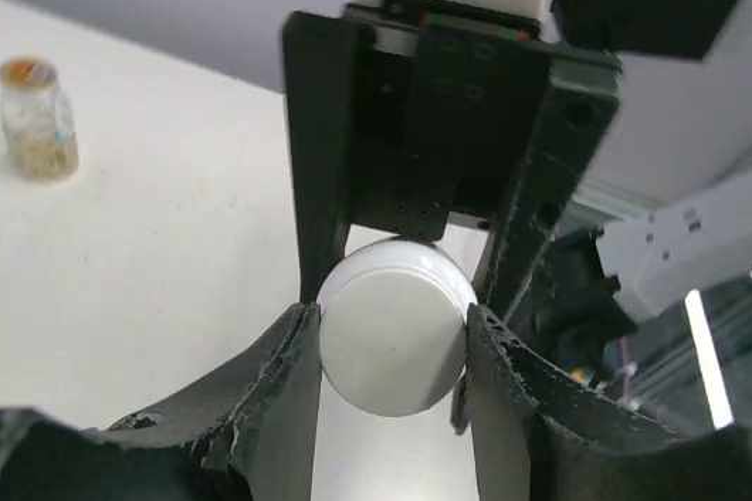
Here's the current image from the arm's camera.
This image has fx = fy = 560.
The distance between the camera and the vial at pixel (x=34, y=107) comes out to 42.5 centimetres.
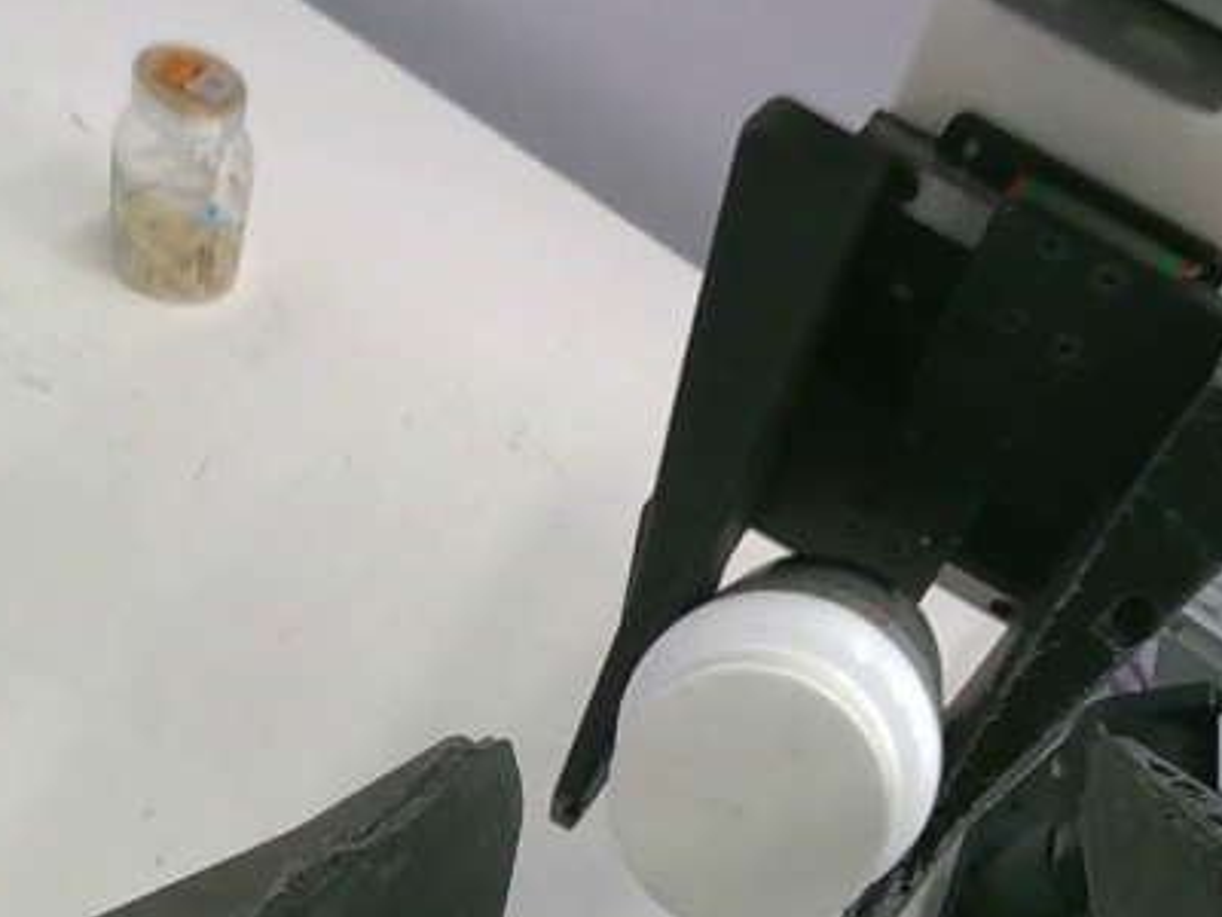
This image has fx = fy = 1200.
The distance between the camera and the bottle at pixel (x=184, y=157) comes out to 45.0 centimetres.
